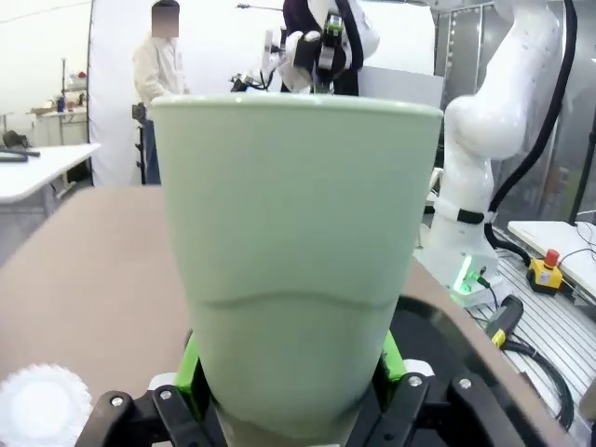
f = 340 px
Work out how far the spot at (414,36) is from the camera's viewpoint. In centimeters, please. 289.2cm
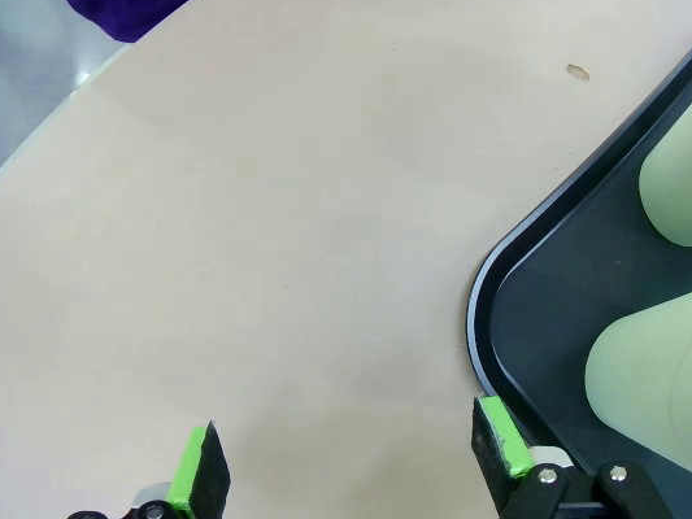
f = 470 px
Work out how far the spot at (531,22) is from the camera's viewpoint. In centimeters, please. 26.1cm
